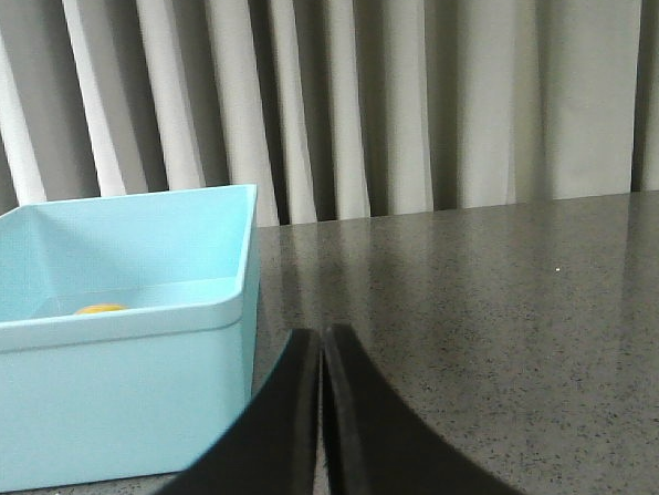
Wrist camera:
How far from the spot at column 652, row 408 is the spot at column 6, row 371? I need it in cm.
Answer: About 35.8 cm.
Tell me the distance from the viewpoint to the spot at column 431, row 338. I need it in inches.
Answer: 17.0 in or so.
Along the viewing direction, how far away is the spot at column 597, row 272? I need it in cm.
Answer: I'd estimate 52.5 cm.
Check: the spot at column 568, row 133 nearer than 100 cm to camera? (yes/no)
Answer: Yes
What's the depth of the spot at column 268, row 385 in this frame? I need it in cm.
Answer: 9.0 cm or so.
